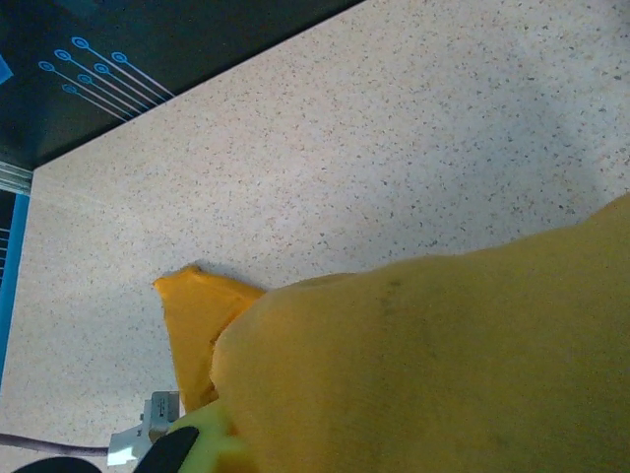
I want to know how far point (x=52, y=19) is from point (x=26, y=223). (Unit: cm) No need to be exact.
42 cm
I want to know how far point (x=107, y=357) is from point (x=102, y=184). (Unit: cm) No need to be exact.
26 cm
I want to know how far point (x=523, y=211) is from point (x=409, y=168). (Unit: cm) No need to be exact.
10 cm
